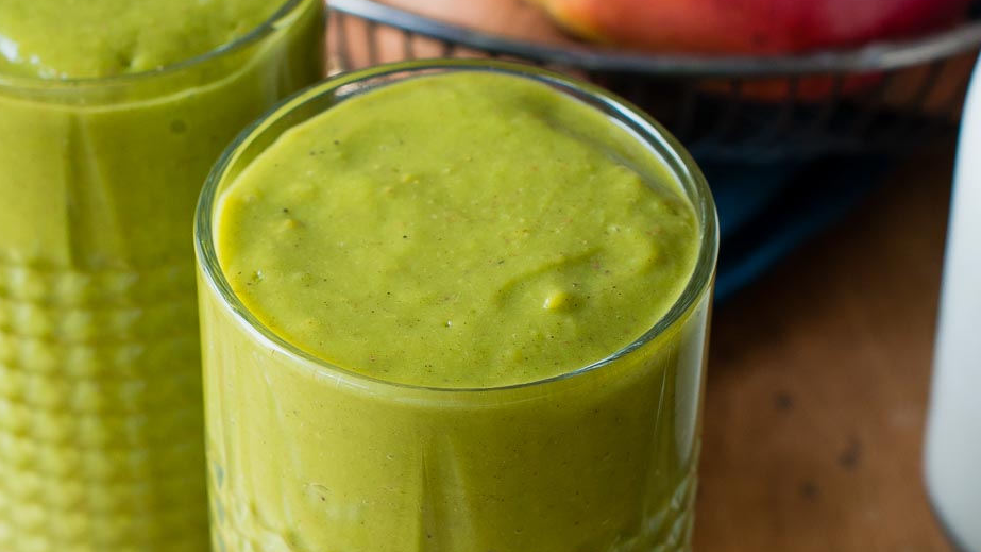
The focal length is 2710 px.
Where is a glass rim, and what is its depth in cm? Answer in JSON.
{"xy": [470, 65], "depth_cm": 41.7}
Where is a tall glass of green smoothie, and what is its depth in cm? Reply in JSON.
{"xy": [71, 183], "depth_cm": 42.8}
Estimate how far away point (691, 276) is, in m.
0.384
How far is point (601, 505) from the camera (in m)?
0.392
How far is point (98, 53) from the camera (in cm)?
42.3
